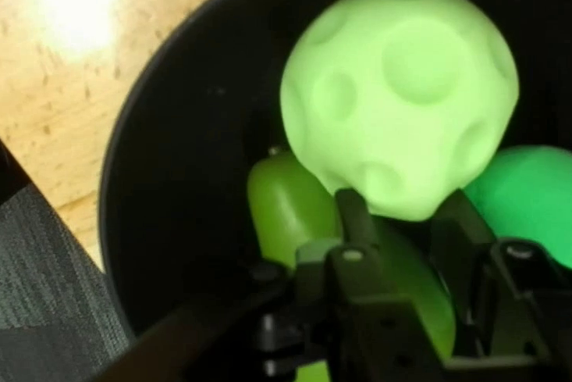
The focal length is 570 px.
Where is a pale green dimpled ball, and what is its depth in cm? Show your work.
Location: (399, 91)
Edge pixels: (317, 177), (482, 11)
Span in the image = sqrt((482 - 317)^2 + (177 - 11)^2) = 234 px
Physical span: about 6.4 cm
Distance = focal length * physical span / span in the image = 570 * 6.4 / 234 = 15.6 cm
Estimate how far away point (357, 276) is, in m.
0.115
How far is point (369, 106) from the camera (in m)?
0.149
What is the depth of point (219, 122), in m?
0.197
